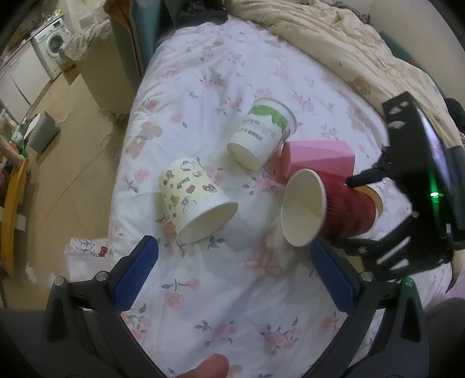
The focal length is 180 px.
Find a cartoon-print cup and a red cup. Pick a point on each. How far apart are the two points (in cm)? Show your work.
Cartoon-print cup: pixel (194, 197), depth ~ 15.5 cm
Red cup: pixel (346, 209), depth ~ 16.1 cm
Difference across the image ~ 15.4 cm
Depth difference = 16.1 - 15.5 = 0.6 cm
Total distance = sqrt(difference across the image**2 + depth difference**2) = sqrt(15.4**2 + 0.6**2) = 15.4 cm
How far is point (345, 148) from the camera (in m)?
0.209
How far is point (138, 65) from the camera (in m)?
0.309
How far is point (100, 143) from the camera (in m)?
0.754
